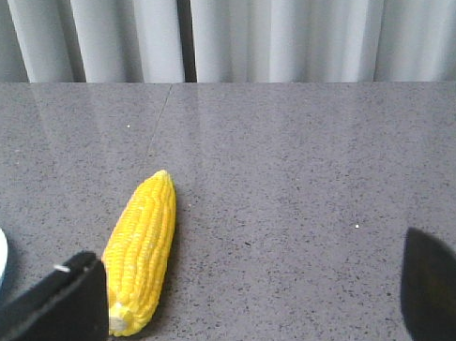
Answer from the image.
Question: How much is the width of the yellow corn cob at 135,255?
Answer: It's about 0.05m across.

